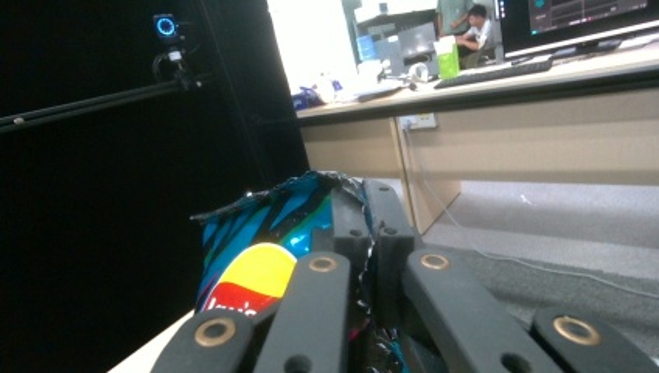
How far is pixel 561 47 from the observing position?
1437 millimetres

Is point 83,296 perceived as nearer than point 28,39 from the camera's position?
No

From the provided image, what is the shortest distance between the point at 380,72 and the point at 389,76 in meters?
0.061

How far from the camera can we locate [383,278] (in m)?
0.083

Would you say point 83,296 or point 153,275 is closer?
point 83,296

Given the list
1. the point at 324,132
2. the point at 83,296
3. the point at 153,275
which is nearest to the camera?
the point at 83,296

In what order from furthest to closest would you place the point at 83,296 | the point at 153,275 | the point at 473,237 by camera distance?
1. the point at 473,237
2. the point at 153,275
3. the point at 83,296

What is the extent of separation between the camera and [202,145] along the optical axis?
1.356 metres

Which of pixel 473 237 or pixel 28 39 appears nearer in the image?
pixel 28 39

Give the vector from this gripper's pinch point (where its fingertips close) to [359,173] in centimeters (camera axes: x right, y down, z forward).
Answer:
(16.3, -8.5, 179.0)

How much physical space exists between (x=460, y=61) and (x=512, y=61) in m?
0.291

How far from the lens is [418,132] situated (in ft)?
5.148

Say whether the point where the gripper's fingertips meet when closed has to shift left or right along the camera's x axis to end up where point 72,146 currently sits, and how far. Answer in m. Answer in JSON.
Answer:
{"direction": "left", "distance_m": 0.806}

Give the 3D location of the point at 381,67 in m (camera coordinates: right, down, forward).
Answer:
(0.295, -0.673, 1.903)

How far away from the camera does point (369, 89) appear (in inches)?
69.20

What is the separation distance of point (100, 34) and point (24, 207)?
0.576 m

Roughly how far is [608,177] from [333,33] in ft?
11.379

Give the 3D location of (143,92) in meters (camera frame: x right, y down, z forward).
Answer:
(-0.644, -0.329, 1.169)

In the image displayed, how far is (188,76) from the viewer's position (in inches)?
49.61

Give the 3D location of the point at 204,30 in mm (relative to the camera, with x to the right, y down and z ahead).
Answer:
(-467, -587, 1259)

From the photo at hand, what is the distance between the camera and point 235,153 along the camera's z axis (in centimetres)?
145.9

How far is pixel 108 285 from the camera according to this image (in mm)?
1135

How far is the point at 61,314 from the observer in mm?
1047

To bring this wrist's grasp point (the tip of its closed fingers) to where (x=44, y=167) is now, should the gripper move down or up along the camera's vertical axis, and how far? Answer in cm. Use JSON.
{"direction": "up", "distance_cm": 6.6}

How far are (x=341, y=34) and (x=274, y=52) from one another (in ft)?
11.001

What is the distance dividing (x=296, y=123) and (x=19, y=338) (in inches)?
42.69

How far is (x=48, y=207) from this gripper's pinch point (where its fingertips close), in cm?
123.7
